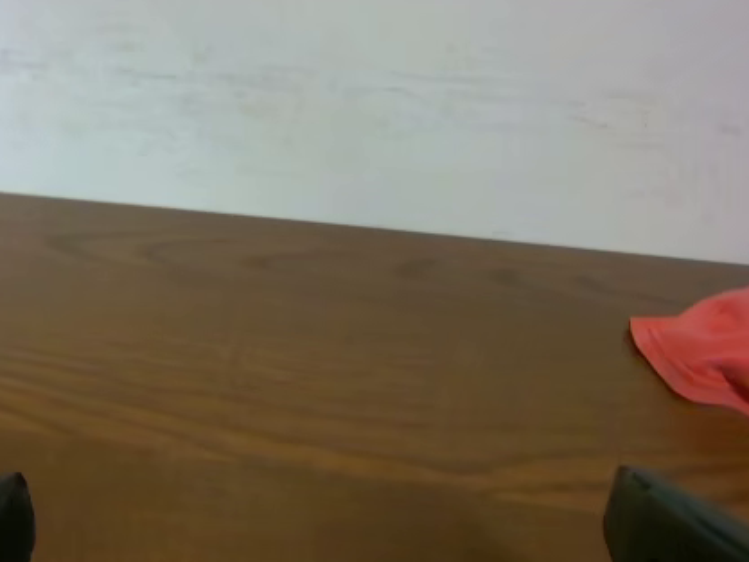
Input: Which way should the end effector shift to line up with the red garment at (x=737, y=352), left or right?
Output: In this image, the red garment at (x=737, y=352) sits on the gripper's right.
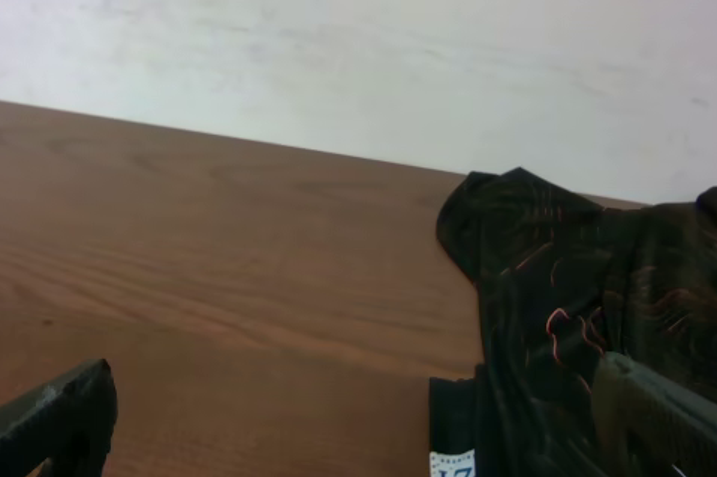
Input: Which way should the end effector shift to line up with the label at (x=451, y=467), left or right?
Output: In this image, the label at (x=451, y=467) sits on the gripper's right.
